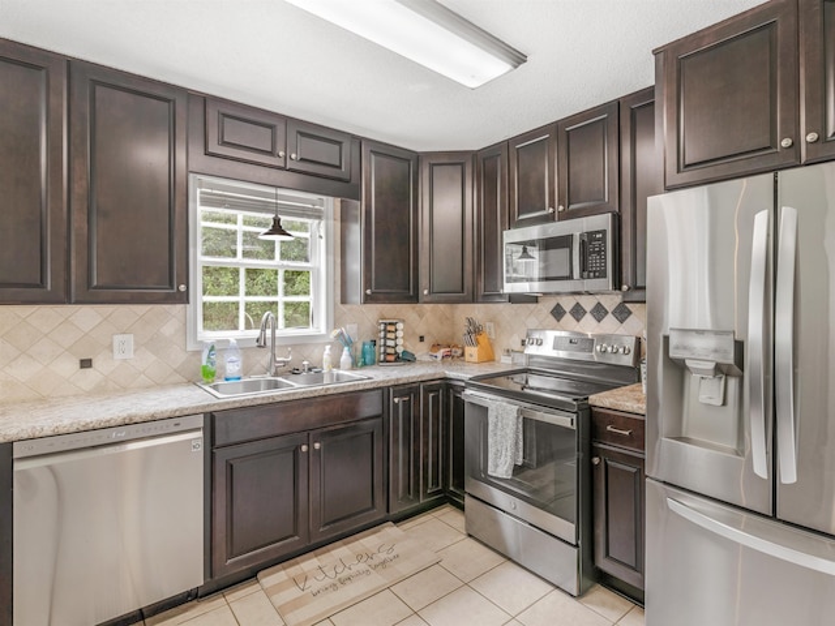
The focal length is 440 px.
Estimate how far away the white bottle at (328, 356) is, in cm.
293.3
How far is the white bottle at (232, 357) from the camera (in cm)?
257.4
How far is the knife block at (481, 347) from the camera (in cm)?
331.8
